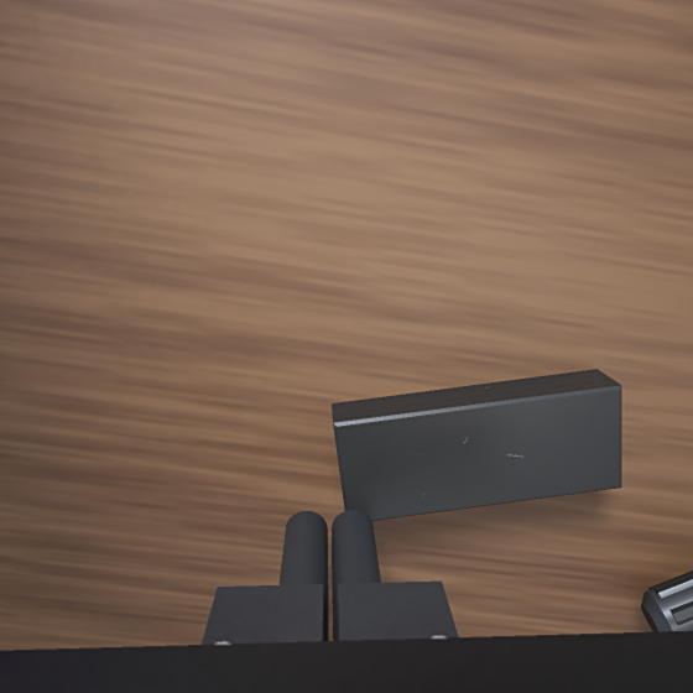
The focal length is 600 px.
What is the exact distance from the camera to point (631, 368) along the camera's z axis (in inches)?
6.69

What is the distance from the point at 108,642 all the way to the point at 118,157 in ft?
0.472

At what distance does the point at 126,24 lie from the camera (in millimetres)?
141

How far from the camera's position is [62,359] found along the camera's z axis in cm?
16.1

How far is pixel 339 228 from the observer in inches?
6.14

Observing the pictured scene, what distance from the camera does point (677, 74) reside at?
0.150 meters

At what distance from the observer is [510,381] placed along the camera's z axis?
167 millimetres

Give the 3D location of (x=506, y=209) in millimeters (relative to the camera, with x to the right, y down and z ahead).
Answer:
(42, -36, 157)

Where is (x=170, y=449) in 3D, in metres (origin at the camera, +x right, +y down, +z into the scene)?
(-0.050, 0.029, 0.170)

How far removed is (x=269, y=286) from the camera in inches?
6.26

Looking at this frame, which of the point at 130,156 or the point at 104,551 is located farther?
the point at 104,551

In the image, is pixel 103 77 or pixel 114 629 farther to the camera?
pixel 114 629

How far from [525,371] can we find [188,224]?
0.327ft

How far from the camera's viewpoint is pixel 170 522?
176 mm

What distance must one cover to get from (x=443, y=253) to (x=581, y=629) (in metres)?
0.130

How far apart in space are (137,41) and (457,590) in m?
0.176
